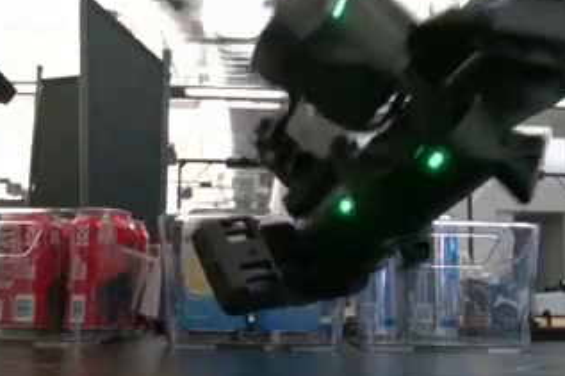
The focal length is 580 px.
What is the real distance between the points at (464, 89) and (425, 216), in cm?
7.4
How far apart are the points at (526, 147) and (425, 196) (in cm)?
5.2
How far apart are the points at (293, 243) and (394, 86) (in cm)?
11.0
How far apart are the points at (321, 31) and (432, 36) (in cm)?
5.8
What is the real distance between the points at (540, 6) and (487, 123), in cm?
6.5
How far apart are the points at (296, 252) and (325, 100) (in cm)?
9.3
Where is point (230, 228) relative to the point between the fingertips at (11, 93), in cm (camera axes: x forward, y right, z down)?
-4.2, 14.0, 8.7
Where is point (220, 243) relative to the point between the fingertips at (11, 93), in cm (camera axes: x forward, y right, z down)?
-4.7, 13.4, 9.5
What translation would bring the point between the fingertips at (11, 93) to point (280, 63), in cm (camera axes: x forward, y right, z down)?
-6.6, 16.7, 0.2
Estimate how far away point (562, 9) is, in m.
0.286
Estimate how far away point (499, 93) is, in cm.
29.8
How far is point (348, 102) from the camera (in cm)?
28.9
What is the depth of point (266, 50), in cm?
30.0
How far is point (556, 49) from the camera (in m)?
0.281
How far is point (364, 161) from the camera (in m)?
0.316
